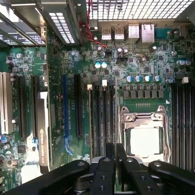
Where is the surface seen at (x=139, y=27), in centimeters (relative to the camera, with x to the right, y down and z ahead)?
(5.6, -9.3, 21.1)

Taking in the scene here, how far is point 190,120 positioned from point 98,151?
14.8 centimetres

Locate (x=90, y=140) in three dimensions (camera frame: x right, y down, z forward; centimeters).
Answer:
(-1.0, 6.3, 23.6)

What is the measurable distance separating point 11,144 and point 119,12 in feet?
0.764

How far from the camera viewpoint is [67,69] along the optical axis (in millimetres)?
238

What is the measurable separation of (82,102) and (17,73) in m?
0.105

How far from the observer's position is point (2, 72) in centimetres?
22.2

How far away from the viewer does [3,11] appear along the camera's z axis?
5.52 inches

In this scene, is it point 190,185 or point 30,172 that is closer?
point 190,185

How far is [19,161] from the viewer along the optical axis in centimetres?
23.9

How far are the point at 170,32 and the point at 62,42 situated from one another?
15.6 centimetres

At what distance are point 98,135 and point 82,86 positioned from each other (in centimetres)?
7.7

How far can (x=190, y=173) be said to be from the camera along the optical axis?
8.8 cm

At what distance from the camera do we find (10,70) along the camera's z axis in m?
0.236

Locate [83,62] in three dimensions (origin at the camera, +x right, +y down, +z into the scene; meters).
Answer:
(-0.021, -0.051, 0.237)

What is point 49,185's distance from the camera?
3.10 inches

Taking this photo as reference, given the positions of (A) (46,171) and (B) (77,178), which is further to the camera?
(A) (46,171)

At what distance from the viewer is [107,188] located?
7.3cm

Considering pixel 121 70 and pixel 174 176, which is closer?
pixel 174 176

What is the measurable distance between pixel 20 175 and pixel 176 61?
11.46 inches

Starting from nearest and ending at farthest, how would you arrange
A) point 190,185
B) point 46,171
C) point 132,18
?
point 190,185 → point 46,171 → point 132,18

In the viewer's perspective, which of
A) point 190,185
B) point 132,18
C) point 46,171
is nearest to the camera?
point 190,185

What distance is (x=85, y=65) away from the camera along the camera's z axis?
237 millimetres
